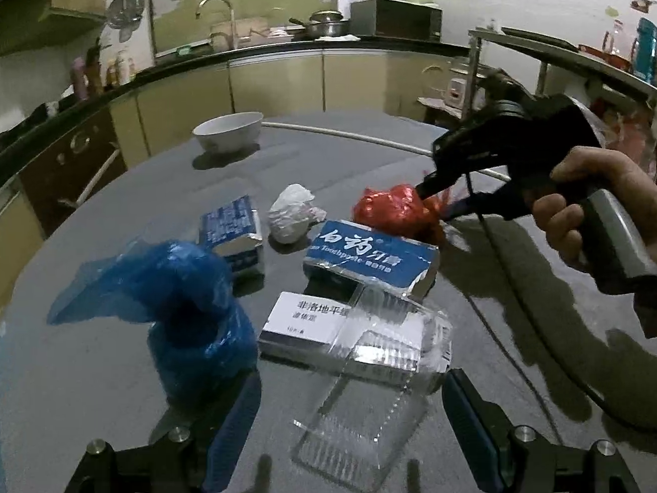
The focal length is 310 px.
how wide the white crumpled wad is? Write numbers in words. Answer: Six centimetres.
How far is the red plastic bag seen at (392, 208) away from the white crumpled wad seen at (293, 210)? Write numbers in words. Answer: Nine centimetres.
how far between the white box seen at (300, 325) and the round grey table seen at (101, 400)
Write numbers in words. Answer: Seventeen centimetres.
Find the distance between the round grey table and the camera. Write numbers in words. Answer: Seventeen centimetres.
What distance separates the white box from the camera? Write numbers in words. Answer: Twenty centimetres.
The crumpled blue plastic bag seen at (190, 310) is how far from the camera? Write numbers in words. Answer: Fourteen centimetres.
